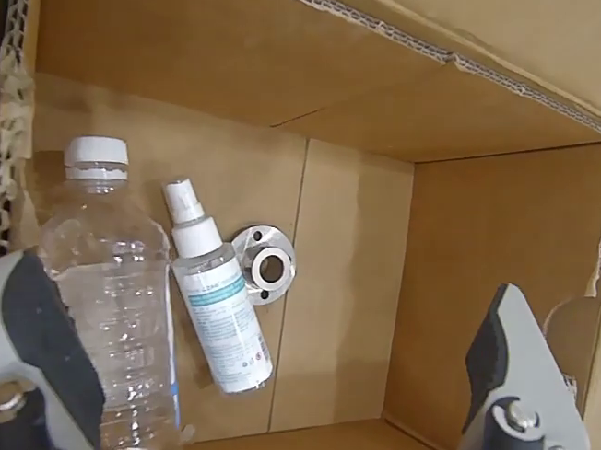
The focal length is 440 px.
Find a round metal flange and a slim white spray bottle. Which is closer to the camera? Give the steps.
Round metal flange: at (269, 264), depth ≈ 29.3 cm
Slim white spray bottle: at (220, 300), depth ≈ 26.1 cm
Compare the depths: 26.1 < 29.3
Closer to the camera: slim white spray bottle
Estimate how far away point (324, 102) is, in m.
0.235
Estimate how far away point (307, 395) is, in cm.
34.3
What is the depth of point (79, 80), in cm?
23.6
